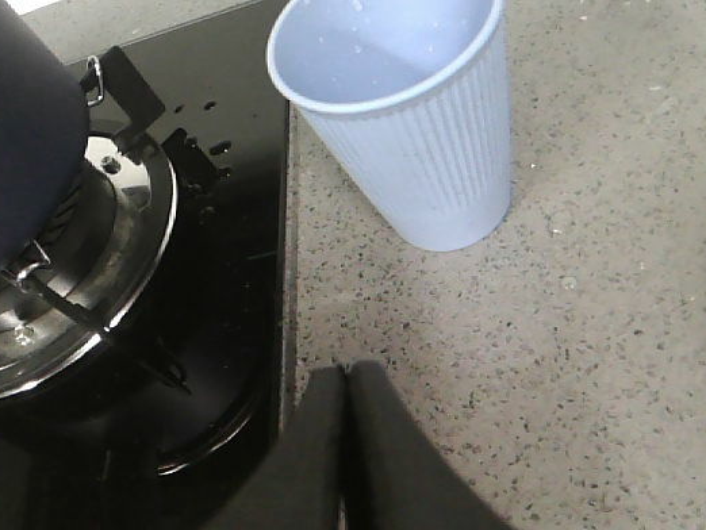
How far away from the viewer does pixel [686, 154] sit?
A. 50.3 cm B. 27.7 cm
B
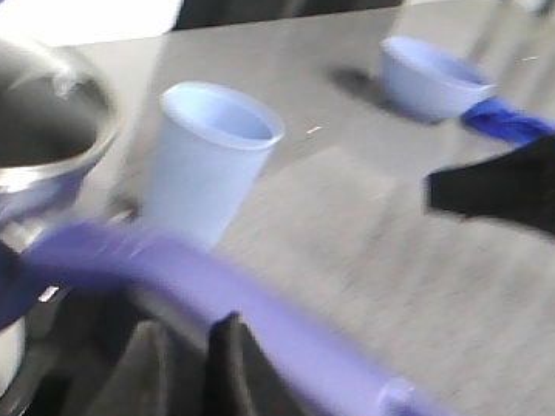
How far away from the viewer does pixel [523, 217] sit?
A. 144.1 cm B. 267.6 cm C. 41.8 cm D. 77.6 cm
C
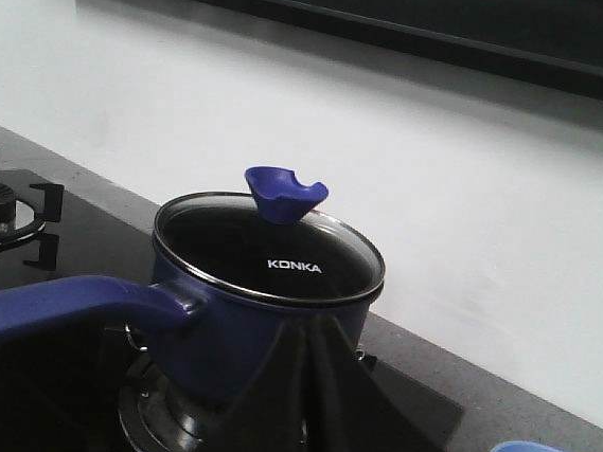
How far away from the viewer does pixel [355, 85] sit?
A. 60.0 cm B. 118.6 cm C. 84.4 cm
A
